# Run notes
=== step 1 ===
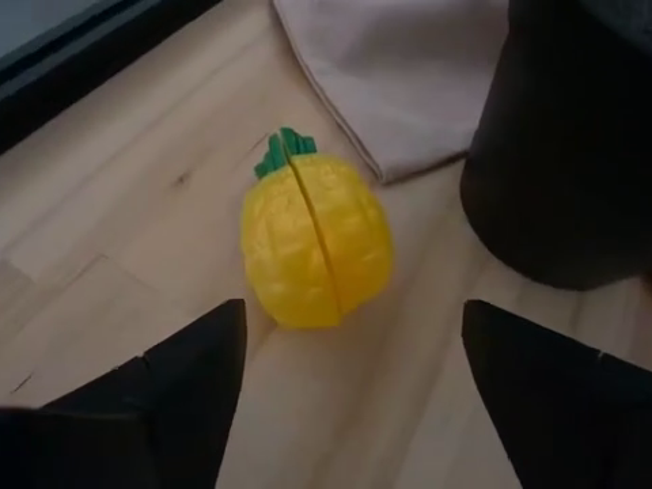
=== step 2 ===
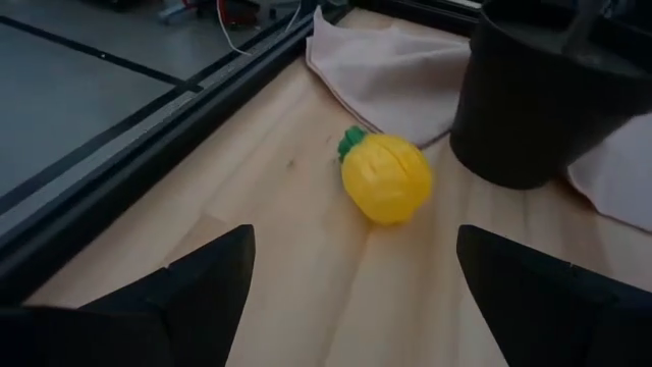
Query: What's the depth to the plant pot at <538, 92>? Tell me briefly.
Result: 18.3cm, roughly.
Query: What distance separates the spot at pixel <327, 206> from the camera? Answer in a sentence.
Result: It's 20.3cm away.
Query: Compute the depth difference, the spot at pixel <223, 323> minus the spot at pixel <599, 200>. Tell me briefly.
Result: About -15.5cm.
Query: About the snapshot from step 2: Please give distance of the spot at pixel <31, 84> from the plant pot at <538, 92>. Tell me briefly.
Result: Just about 215.8cm.
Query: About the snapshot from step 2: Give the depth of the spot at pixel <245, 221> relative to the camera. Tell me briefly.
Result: Looks like 18.7cm.
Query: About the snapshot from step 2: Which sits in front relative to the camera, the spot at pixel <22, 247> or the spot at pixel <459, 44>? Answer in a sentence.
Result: The spot at pixel <22, 247> is closer.
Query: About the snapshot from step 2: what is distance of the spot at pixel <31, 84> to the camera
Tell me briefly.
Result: Roughly 159.8cm.
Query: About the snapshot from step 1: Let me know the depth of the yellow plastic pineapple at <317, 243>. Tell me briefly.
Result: About 12.1cm.
